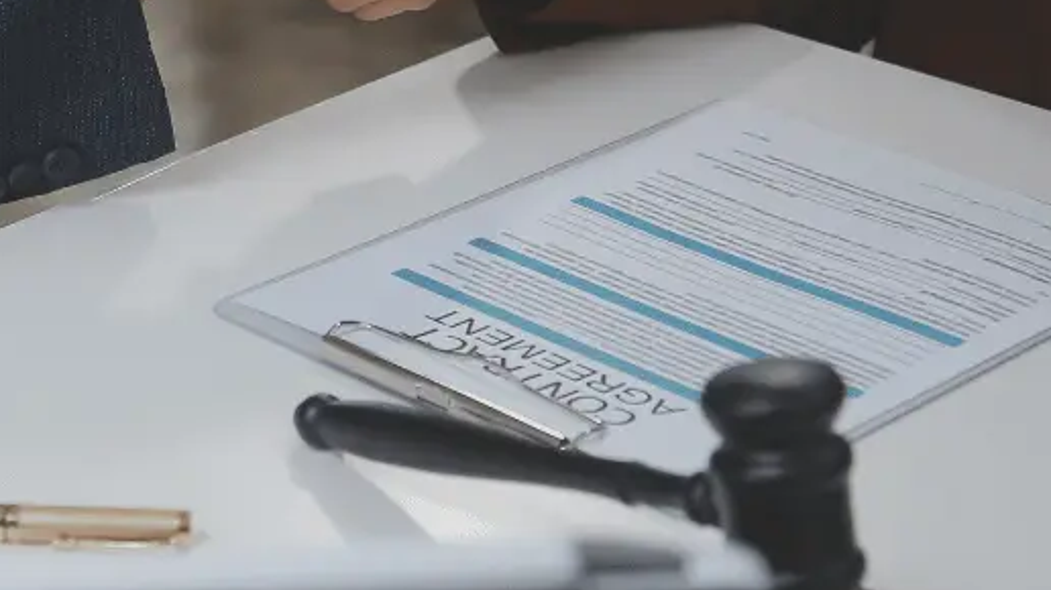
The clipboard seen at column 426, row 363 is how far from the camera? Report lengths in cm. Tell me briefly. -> Close to 117.4 centimeters.
